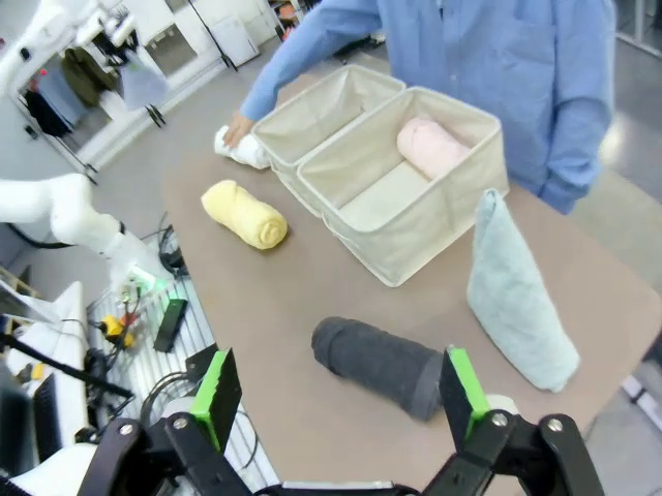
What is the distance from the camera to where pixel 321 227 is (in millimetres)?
714

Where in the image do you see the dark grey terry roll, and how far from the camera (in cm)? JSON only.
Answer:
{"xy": [378, 364], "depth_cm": 45.2}

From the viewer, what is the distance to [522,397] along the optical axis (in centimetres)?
42.0

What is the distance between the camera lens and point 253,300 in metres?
0.68

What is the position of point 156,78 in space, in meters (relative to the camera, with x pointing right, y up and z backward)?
(-0.464, 0.473, -0.844)

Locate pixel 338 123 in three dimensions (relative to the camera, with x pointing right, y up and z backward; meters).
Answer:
(0.017, 0.311, -0.845)

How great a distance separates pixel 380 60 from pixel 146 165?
2.35 meters

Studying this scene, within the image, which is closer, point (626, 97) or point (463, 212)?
point (463, 212)

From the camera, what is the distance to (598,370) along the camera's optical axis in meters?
0.39

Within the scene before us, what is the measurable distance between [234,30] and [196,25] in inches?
17.83

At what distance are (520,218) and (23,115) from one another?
4.57 metres

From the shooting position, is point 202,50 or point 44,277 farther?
point 202,50

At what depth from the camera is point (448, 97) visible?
0.58m

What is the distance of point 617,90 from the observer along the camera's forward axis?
173.1cm

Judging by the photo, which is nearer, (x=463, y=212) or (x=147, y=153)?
(x=463, y=212)

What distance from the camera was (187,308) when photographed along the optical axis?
3.099 ft

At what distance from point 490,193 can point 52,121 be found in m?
4.44

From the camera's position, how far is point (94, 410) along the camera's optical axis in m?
0.85
